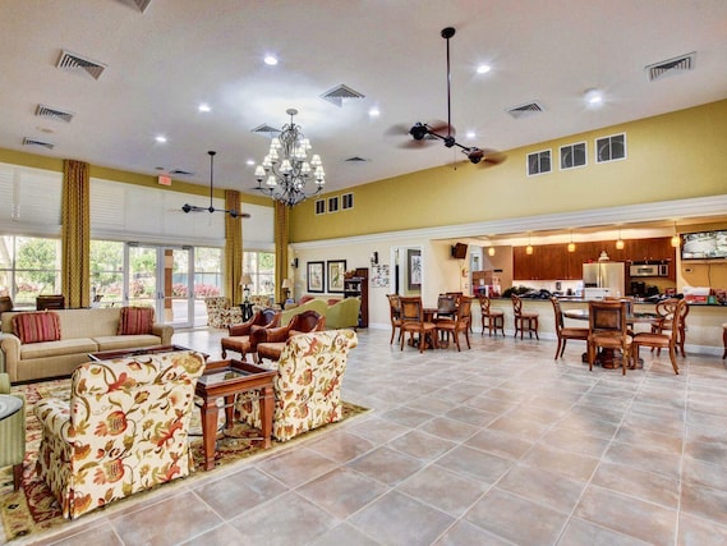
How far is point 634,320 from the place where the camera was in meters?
5.81

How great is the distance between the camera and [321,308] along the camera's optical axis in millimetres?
9555

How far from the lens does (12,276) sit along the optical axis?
25.7 ft

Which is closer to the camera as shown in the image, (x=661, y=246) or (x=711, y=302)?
(x=711, y=302)

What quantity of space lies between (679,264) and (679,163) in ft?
11.2

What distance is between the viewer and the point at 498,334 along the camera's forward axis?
360 inches

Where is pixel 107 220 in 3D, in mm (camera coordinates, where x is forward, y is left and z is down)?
(9086, 6126, -1251)

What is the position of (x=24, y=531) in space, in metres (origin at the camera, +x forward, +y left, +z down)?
(1.99, 1.79, 1.37)

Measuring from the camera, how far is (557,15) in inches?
160

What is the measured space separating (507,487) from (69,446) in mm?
2611

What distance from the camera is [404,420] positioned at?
369 centimetres

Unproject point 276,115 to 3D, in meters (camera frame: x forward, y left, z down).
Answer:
(6.33, 1.43, -2.56)

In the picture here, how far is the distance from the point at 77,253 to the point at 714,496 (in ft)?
34.6

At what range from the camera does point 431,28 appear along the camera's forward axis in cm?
421

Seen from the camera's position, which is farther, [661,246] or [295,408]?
[661,246]

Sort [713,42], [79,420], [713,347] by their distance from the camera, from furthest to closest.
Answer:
1. [713,347]
2. [713,42]
3. [79,420]

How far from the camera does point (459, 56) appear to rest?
4.75m

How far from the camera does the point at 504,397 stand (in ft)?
14.5

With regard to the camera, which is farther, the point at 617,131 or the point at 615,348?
the point at 617,131

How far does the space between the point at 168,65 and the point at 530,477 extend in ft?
18.7

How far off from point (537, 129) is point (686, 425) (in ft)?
17.7

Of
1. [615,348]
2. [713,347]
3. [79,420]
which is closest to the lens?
[79,420]

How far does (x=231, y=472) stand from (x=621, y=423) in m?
3.39
